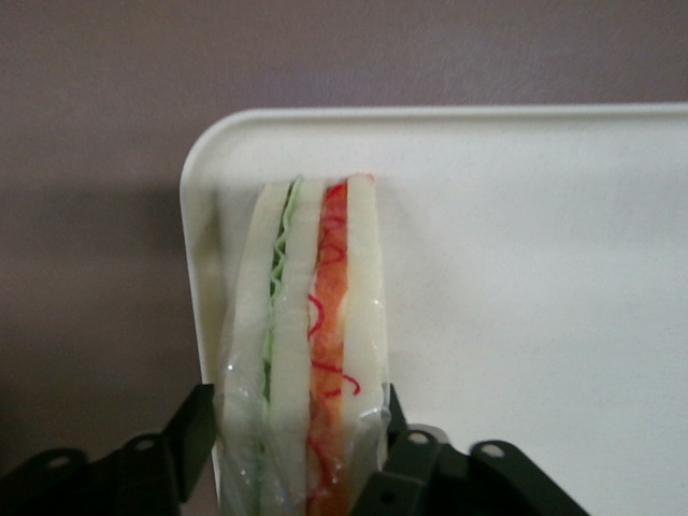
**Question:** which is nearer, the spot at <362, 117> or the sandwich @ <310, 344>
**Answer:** sandwich @ <310, 344>

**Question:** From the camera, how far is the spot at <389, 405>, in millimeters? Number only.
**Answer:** 132

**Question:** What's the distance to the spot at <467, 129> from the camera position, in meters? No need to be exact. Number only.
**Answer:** 0.17

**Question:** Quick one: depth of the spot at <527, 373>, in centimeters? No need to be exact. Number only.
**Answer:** 20

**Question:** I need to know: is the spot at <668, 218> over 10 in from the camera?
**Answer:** no

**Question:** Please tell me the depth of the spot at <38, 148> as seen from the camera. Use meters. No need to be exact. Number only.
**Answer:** 0.18

